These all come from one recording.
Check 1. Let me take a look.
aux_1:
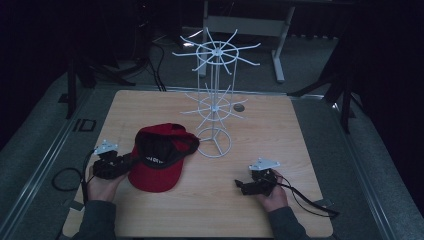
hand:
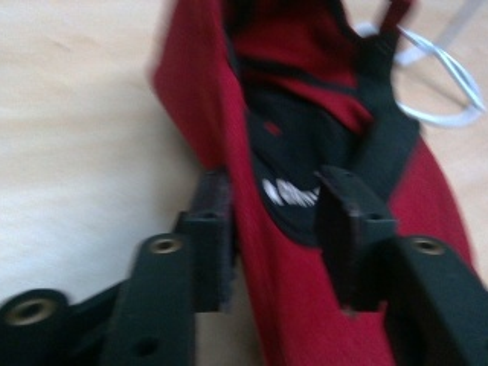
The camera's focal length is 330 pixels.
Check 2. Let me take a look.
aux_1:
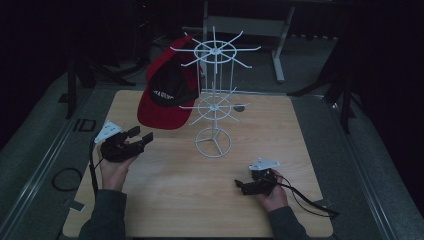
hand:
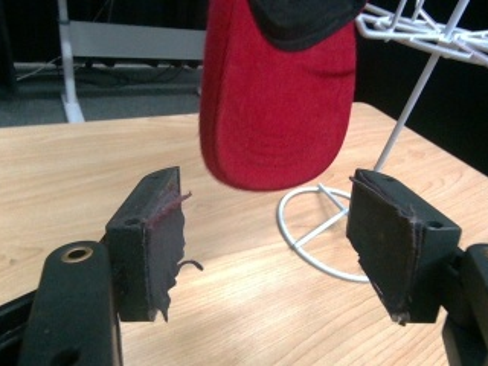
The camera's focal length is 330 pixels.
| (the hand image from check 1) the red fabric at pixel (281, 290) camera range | 6.7 inches |
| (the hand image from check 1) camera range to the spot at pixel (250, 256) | 3.5 inches |
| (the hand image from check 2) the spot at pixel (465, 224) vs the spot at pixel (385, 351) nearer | The spot at pixel (385, 351) |
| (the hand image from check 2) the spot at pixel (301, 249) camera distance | 12.6 inches |
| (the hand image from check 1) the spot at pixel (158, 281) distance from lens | 2.4 inches |
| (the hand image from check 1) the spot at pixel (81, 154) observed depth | 7.3 inches |
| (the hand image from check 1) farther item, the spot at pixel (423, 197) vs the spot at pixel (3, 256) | The spot at pixel (423, 197) |
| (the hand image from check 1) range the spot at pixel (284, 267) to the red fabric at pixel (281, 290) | 0.5 inches |
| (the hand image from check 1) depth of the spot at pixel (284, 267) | 6.9 inches |
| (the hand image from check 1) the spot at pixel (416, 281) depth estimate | 2.4 inches |
